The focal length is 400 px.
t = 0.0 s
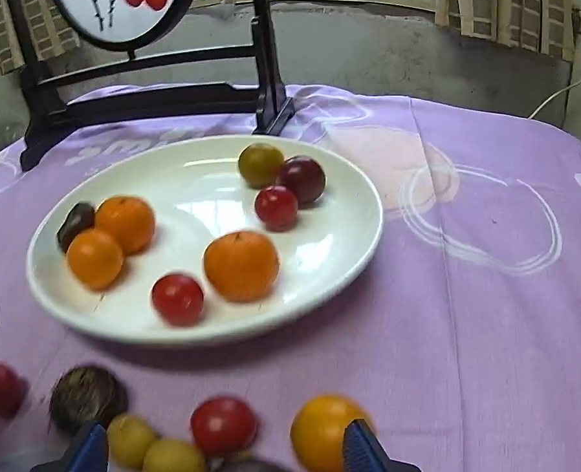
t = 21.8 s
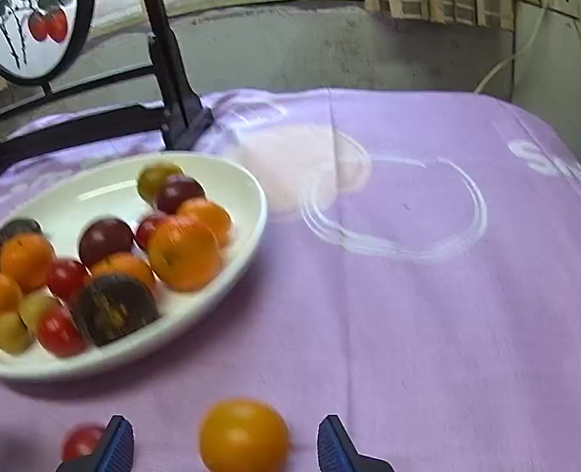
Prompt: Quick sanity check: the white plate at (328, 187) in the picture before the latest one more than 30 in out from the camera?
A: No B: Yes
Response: A

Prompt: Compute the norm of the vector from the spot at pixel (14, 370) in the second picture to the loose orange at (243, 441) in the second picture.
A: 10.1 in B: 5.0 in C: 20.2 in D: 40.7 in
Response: B

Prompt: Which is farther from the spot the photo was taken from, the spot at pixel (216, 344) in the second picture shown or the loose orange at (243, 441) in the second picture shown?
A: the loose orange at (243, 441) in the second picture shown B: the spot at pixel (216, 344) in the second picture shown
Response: B

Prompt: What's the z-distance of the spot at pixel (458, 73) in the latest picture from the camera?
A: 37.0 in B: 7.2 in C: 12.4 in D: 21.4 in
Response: A

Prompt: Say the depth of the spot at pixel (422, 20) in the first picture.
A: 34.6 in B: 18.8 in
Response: A

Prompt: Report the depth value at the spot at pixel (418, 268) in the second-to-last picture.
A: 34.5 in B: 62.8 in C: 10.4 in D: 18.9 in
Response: C

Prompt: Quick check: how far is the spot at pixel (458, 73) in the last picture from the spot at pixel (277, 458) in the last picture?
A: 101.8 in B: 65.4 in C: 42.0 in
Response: C

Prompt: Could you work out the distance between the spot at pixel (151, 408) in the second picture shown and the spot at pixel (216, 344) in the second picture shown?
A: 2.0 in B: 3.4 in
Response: A

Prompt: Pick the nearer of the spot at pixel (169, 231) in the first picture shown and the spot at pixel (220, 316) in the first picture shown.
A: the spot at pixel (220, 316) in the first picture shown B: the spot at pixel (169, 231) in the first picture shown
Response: A

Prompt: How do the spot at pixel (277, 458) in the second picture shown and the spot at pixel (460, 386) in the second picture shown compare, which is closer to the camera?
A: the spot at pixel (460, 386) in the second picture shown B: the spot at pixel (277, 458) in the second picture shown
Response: B

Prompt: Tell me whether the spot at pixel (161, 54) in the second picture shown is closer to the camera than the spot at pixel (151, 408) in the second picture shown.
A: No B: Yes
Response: A

